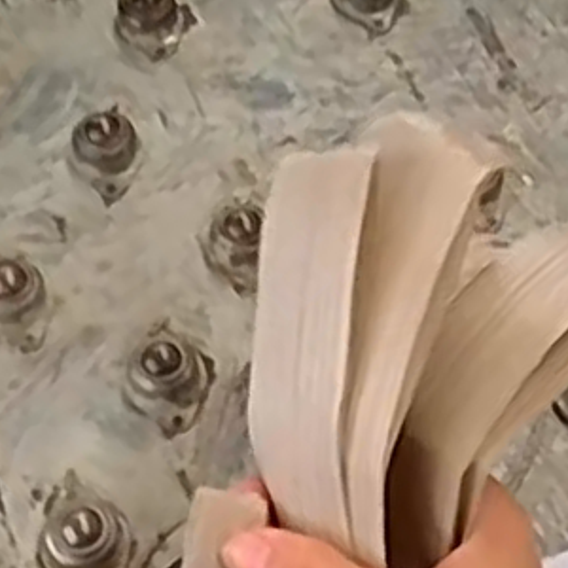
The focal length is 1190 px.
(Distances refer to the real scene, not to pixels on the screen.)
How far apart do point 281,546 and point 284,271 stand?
2.94 inches

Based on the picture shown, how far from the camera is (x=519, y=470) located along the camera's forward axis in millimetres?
444

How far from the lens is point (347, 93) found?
540mm

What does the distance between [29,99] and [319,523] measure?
0.284m

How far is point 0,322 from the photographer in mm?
466

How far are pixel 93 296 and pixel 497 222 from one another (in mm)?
172

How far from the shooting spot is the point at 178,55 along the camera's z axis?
1.794 ft

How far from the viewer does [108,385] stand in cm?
45.7

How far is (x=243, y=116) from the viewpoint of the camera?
0.532 meters

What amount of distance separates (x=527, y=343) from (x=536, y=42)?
0.280m

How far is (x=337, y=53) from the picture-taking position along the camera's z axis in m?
0.553

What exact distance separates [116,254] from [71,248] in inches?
0.73

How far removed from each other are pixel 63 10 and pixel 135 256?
143 mm

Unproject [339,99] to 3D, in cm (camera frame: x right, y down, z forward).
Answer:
(2.5, -8.3, 53.8)

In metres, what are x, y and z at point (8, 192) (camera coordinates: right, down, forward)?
(-0.116, -0.038, 0.505)

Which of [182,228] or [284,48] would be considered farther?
[284,48]

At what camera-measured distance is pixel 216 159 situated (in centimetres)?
51.9

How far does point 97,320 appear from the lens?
473 mm

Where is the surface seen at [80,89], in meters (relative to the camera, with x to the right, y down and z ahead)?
(-0.090, -0.085, 0.534)
